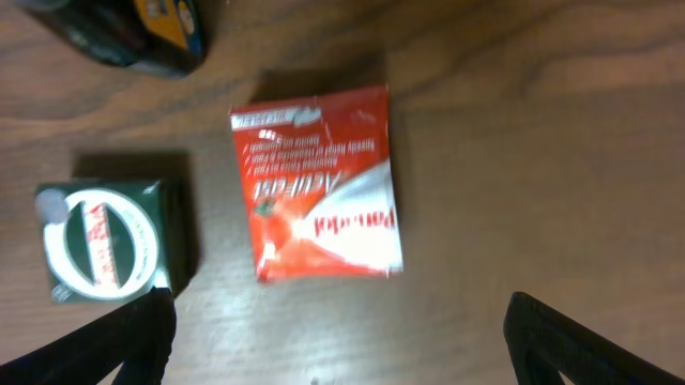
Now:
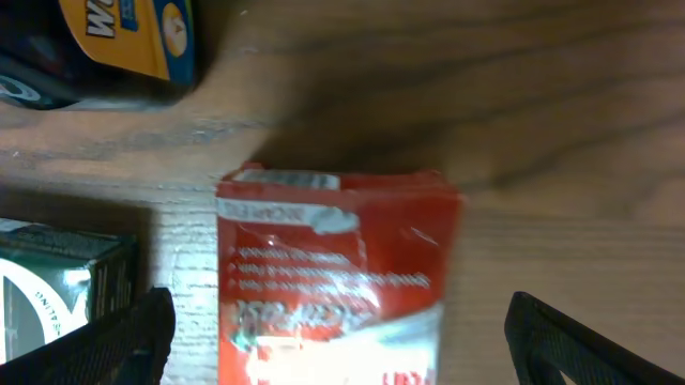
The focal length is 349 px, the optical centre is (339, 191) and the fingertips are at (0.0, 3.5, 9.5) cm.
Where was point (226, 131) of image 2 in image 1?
[229, 87]
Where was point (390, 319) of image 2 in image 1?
[354, 177]
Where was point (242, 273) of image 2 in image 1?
[254, 162]
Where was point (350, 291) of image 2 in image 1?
[326, 162]
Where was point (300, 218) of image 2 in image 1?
[284, 118]
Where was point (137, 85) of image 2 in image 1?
[167, 54]
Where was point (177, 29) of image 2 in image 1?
[187, 16]
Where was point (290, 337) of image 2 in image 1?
[293, 203]
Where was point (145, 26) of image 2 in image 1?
[170, 12]
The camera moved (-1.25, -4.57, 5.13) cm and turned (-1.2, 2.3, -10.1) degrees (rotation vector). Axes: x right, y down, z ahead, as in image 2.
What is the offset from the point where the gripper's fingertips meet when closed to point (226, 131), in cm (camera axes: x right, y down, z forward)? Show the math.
Same point in image 1: (229, 87)
Lens distortion: small
Without the rotation = (229, 87) rotated by (1.2, -2.3, 10.1) degrees = (234, 58)
Disparity in y = 58 - 131 = -73 px
Pixels from centre = 58 - 191 = -133 px
Depth = (focal length * move down - pixels from centre * move ahead) / disparity = (349 * (-4.57) - (-133) * 5.13) / (-73) = (-1594.93 - (-682.29)) / (-73) = -912.64 / (-73) = 12.5 cm
Right of the camera = (x - centre x) * depth / focal length = (226 - 339) * 12.5 / 349 = -4.0 cm
Down from the camera = (y - centre y) * depth / focal length = (131 - 191) * 12.5 / 349 = -2.1 cm
Offset = (right, down, depth) - fingertips = (-4.0, -2.1, 12.5) - (0.0, 3.5, 9.5) = (-4.0, -5.6, 3.0) cm
Would closing now pinch that exact spot? no
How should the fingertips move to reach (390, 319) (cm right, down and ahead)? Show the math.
Same point in image 1: (354, 177)
Lens distortion: small
Without the rotation = (354, 177) rotated by (1.2, -2.3, 10.1) degrees = (343, 171)
Disparity in y = 171 - 319 = -148 px
Pixels from centre = 171 - 191 = -20 px
Depth = (focal length * move down - pixels from centre * move ahead) / disparity = (349 * (-4.57) - (-20) * 5.13) / (-148) = (-1594.93 - (-102.6)) / (-148) = -1492.33 / (-148) = 10.1 cm
Right of the camera = (x - centre x) * depth / focal length = (390 - 339) * 10.1 / 349 = 1.5 cm
Down from the camera = (y - centre y) * depth / focal length = (319 - 191) * 10.1 / 349 = 3.7 cm
Offset = (right, down, depth) - fingertips = (1.5, 3.7, 10.1) - (0.0, 3.5, 9.5) = (1.5, 0.2, 0.6) cm
Would closing now pinch that exact spot? yes
